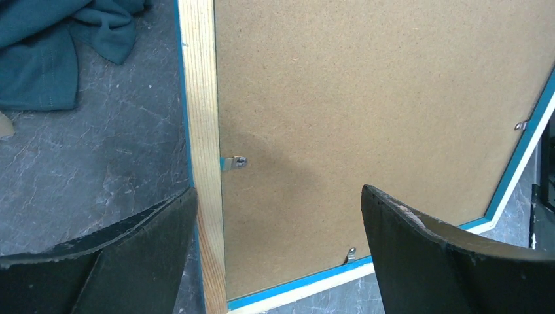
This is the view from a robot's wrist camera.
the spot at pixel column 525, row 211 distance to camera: 0.38 meters
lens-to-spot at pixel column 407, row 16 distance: 0.17 meters
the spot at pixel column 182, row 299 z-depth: 0.22 meters
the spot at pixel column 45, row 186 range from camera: 0.21 meters
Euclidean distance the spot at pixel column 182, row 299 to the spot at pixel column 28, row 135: 0.17 meters
